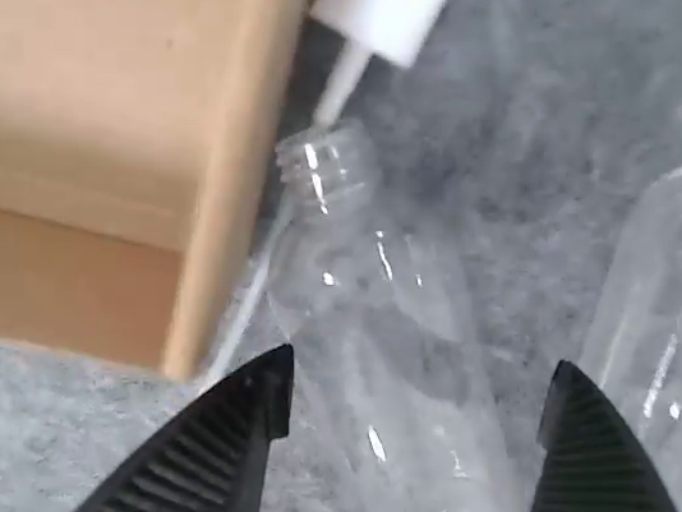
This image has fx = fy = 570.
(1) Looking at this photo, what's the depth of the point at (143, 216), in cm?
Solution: About 14.6 cm from the camera.
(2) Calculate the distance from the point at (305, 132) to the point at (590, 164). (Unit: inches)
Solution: The distance is about 2.7 in.
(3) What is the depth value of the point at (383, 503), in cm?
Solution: Estimated at 17.6 cm.
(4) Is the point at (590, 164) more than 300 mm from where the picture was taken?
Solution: No.
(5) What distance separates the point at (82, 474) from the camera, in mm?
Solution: Its depth is about 177 mm.
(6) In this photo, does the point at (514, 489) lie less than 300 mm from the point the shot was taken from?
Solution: Yes.
